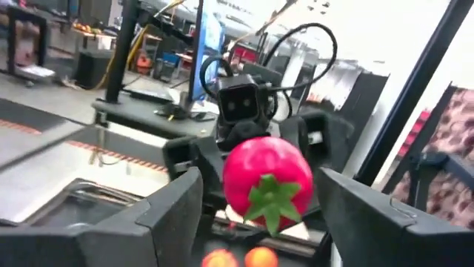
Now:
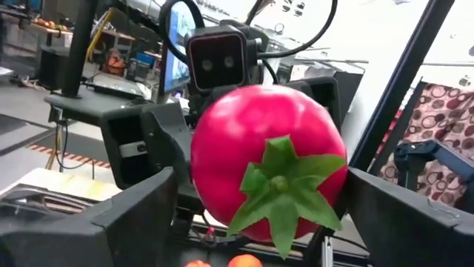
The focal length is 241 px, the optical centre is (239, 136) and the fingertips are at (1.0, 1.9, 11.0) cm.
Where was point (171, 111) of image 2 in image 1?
[209, 142]
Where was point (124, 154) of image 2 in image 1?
[177, 170]
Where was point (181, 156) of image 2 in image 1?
[215, 174]
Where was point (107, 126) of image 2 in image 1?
[166, 152]
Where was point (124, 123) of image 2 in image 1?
[177, 149]
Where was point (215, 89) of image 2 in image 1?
[237, 122]
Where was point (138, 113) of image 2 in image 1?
[187, 144]
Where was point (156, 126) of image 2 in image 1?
[199, 153]
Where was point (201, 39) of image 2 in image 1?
[227, 90]
